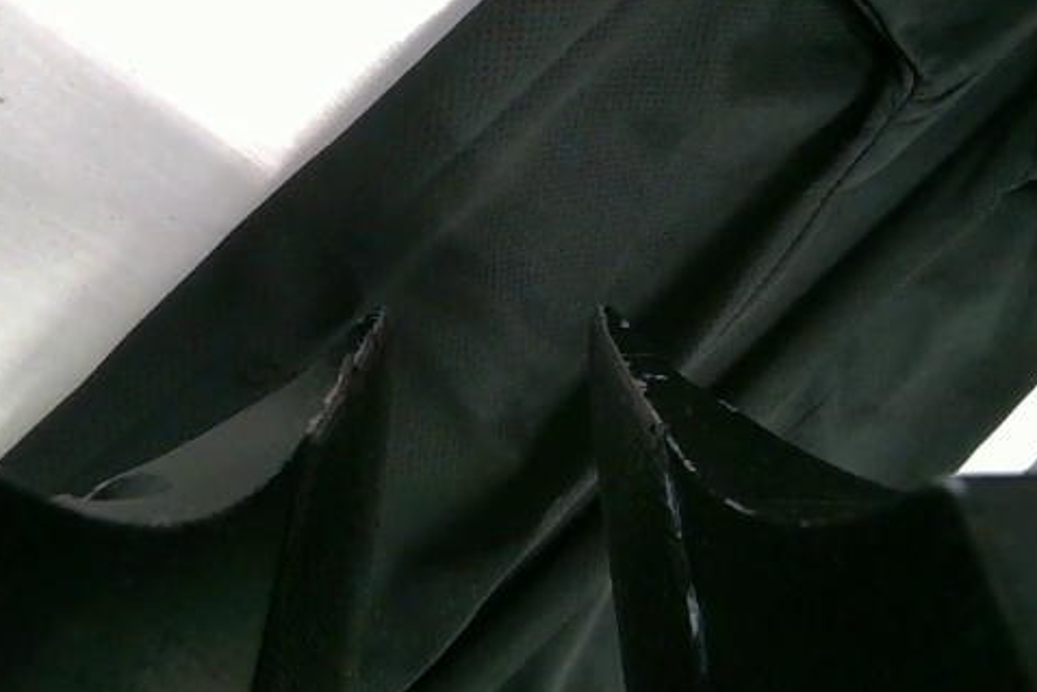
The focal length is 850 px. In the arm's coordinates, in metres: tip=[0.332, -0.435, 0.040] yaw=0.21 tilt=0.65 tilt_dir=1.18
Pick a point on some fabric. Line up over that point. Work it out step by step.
Fabric: at (821, 105)
Going straight down, the gripper lands at: (465, 298)
Error right in the image ≈ 0.083 m
Error up in the image ≈ 0.028 m
Image right, in the arm's axes = (cos(yaw), sin(yaw)) = (cos(0.21), sin(0.21)) = (0.978, 0.208)
Image up, in the arm's axes = (-sin(yaw), cos(yaw)) = (-0.208, 0.978)
Move = error right · image right + error up · image up = 0.083 · (0.978, 0.208) + 0.028 · (-0.208, 0.978) = (0.075, 0.045) m
Goal = tip + move = (0.332, -0.435) + (0.075, 0.045) = (0.407, -0.390) m
Distance to move = √(0.075² + 0.045²) = 0.087 m
Lined up already (within 0.02 m)? 0.087 ≥ 0.02, so no
